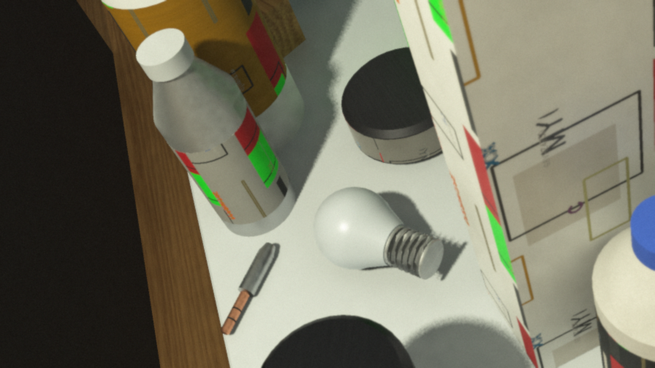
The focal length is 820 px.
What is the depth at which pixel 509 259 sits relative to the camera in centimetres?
35.6

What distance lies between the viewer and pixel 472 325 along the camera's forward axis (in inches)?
18.56

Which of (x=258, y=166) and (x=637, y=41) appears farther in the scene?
(x=258, y=166)

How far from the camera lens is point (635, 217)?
0.323 m

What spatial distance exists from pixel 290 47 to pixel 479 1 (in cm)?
42.8

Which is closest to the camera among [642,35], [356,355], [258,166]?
[642,35]

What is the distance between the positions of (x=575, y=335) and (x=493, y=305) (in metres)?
0.061

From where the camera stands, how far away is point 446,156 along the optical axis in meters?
0.380

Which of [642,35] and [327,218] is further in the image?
[327,218]

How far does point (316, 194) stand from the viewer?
0.569 metres

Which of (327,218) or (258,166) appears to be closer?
(327,218)

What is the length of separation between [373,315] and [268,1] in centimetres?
27.7

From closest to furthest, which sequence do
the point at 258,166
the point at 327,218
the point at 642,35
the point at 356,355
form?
1. the point at 642,35
2. the point at 356,355
3. the point at 327,218
4. the point at 258,166

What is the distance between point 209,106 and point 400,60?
0.157 metres

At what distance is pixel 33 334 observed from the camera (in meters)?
0.956

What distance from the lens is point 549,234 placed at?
35.1cm

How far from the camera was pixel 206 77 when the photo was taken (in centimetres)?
47.9

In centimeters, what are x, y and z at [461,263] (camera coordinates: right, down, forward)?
(8.1, 4.9, 49.9)

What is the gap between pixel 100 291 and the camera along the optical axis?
1.213 metres

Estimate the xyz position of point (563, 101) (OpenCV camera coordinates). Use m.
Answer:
(0.085, -0.030, 0.296)

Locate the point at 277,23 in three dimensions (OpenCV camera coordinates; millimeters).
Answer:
(-39, -126, 648)

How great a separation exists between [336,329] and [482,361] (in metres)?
0.125

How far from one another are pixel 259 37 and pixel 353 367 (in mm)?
272
